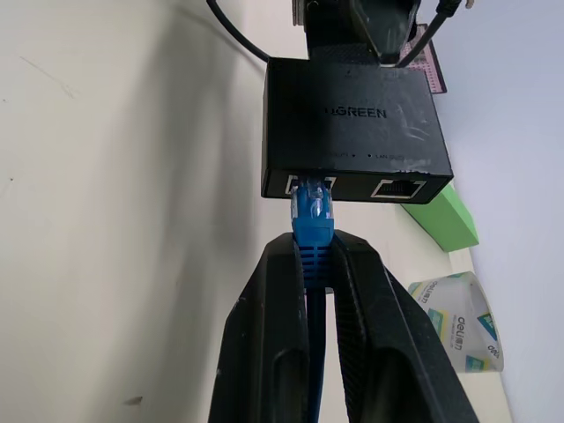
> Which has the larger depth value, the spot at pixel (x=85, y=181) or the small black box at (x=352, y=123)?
the spot at pixel (x=85, y=181)
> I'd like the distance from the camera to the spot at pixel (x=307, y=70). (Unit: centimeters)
11.5 centimeters
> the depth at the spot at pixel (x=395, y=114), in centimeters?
10.9 centimeters
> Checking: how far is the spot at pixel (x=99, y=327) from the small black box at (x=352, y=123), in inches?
4.1 inches
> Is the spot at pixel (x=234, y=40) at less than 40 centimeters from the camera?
yes
